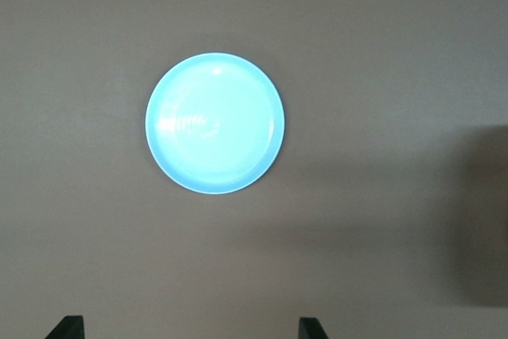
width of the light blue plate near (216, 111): 0.184 meters.
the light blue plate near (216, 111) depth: 0.494 meters.
